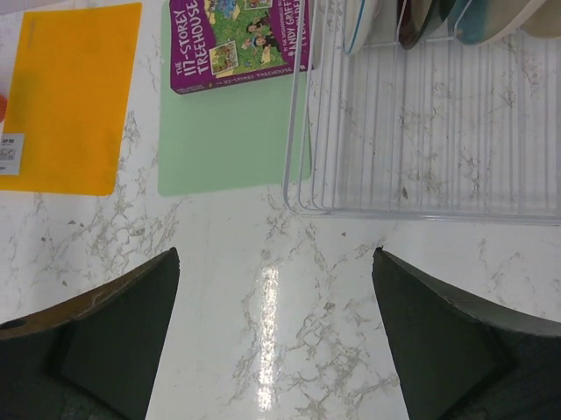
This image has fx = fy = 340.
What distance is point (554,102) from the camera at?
roughly 34.3 cm
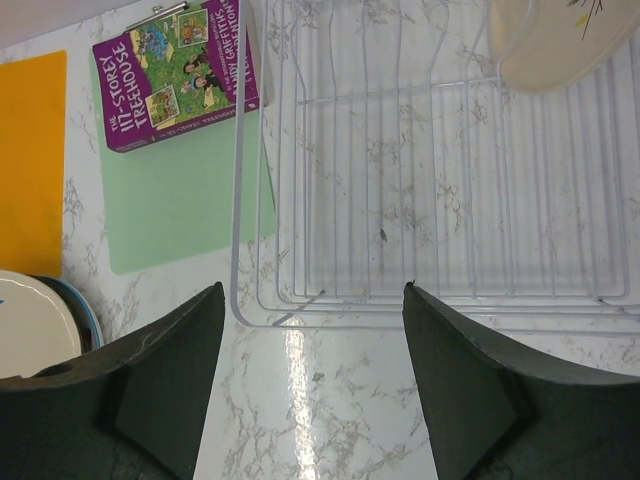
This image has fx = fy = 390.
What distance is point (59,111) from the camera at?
roughly 51.7 cm
